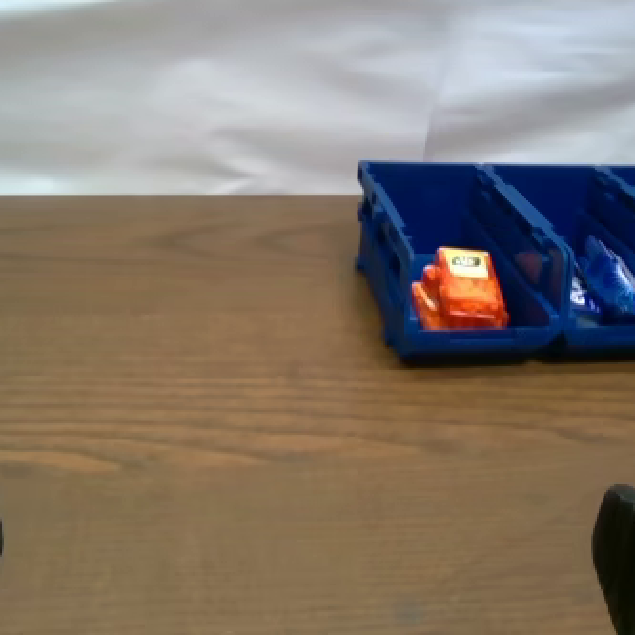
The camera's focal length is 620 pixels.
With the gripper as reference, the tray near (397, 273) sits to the right.
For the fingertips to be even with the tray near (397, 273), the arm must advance 29.5cm.
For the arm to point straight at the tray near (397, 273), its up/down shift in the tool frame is 9.2cm down.
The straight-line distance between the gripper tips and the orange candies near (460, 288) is 32.3cm.
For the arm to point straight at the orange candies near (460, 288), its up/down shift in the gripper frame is 10.0cm down.
